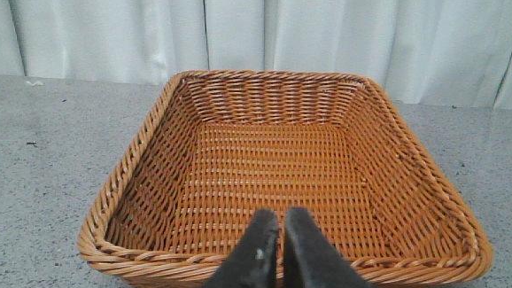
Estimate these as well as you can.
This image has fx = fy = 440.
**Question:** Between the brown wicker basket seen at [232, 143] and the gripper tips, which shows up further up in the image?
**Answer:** In the image, the brown wicker basket seen at [232, 143] appears further up.

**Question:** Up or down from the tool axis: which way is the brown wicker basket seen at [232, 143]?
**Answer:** Move down.

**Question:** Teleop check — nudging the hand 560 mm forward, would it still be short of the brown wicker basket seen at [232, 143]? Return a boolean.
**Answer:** False

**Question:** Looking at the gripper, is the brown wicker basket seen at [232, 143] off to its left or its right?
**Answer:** Pretty sure it's left.

